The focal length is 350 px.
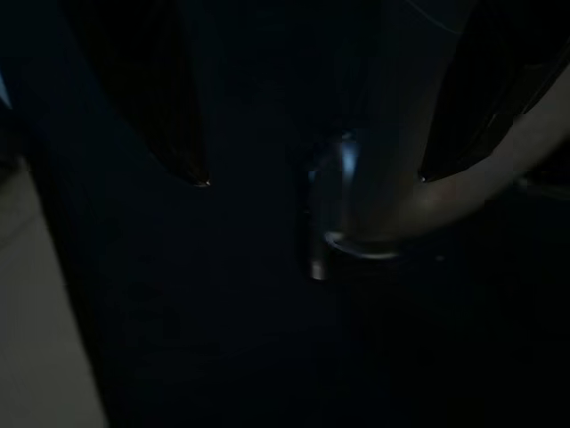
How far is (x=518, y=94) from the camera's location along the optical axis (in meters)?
0.07

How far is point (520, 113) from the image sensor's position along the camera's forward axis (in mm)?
76

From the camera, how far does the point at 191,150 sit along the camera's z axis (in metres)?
0.09

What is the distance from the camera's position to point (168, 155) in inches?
3.46
